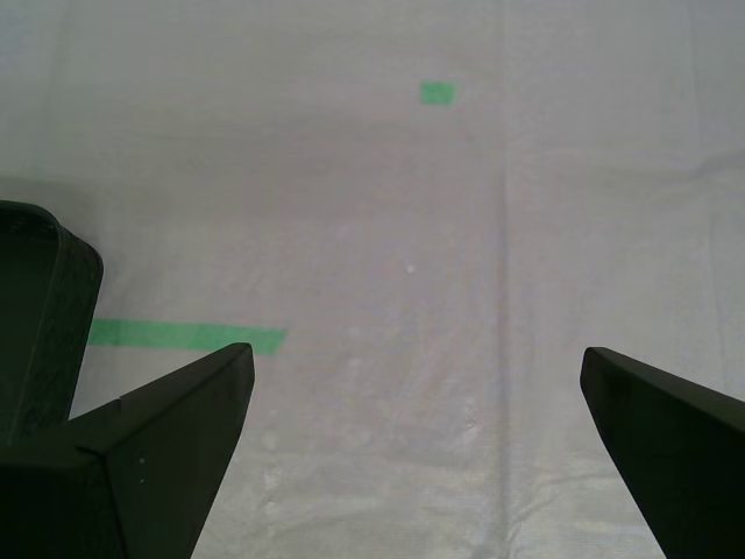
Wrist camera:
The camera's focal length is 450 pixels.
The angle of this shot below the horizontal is 78°.
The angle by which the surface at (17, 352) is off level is 1°.
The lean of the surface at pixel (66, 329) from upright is 6°.
